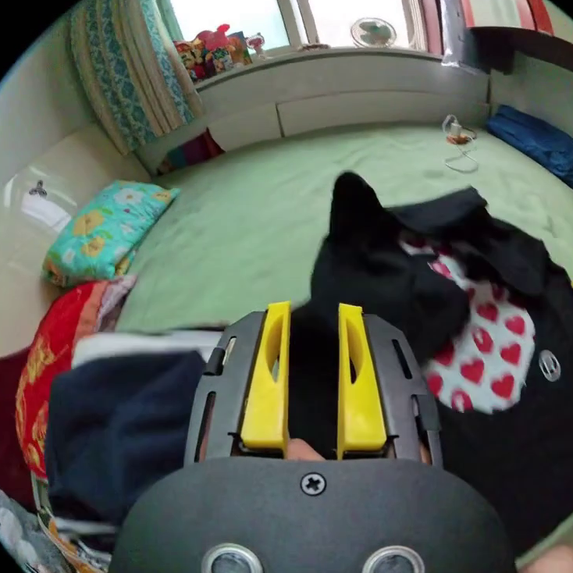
Which sits in front relative to the camera, pixel (304,154) or pixel (295,179)?
a. pixel (295,179) b. pixel (304,154)
Answer: a.
What's the camera's distance to pixel (222,496)?
a. 0.082 meters b. 0.037 meters
Answer: b.
Depth of pixel (126,249) from the viewer?
a. 0.329 meters b. 0.580 meters c. 1.022 meters
Answer: b.
distance camera pixel (193,176)
a. 3.886 meters b. 1.952 meters c. 0.980 meters d. 0.492 meters
Answer: c.
